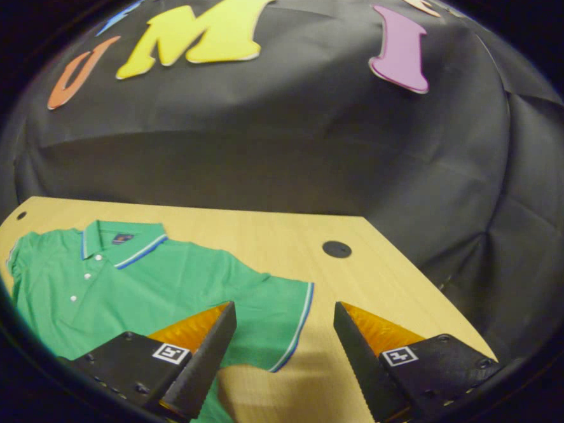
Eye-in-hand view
<question>Identify the one closer to the camera: the shirt at (135,280) or the spot at pixel (318,89).</question>
<answer>the shirt at (135,280)</answer>
<question>Identify the one closer to the camera: the spot at pixel (413,233) or the spot at pixel (179,101).</question>
<answer>the spot at pixel (179,101)</answer>
<question>Identify the one closer to the camera: the spot at pixel (388,331) or the spot at pixel (299,299).</question>
<answer>the spot at pixel (388,331)</answer>
<question>Identify the one closer to the camera: the spot at pixel (451,266) or the spot at pixel (401,164).</question>
<answer>the spot at pixel (401,164)</answer>
<question>Could you tell me how far apart the shirt at (135,280) and the spot at pixel (179,101) really are?</question>
<answer>13.7 in</answer>
